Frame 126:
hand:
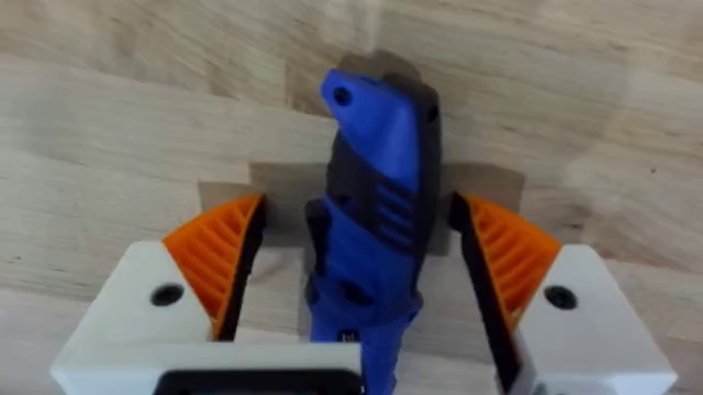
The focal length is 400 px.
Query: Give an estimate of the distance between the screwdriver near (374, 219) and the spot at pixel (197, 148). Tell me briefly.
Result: Approximately 93 mm.
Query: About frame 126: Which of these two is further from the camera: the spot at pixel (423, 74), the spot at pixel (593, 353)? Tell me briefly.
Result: The spot at pixel (423, 74), by depth.
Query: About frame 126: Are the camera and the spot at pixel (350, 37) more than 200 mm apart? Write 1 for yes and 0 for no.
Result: 0
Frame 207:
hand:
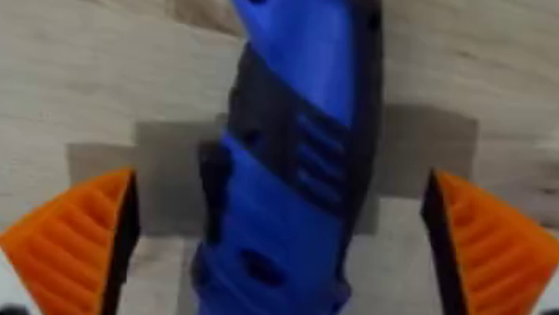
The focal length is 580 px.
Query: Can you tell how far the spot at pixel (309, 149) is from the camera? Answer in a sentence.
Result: The depth is 185 mm.
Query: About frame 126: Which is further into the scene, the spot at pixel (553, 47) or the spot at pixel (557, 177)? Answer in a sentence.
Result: The more distant is the spot at pixel (557, 177).
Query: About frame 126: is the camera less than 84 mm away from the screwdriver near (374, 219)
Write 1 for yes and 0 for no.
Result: 0
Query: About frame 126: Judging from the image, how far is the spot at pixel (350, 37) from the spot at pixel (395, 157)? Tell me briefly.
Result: Looks like 55 mm.
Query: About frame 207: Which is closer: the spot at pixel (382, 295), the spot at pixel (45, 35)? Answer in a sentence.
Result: The spot at pixel (45, 35) is the nearer one.
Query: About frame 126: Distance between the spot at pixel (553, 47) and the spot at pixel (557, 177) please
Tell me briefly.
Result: Best guess: 62 mm.
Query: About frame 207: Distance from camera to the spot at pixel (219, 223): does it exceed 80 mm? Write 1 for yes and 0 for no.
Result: 1
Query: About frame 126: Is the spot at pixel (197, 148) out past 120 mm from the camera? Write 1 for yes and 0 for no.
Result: 1
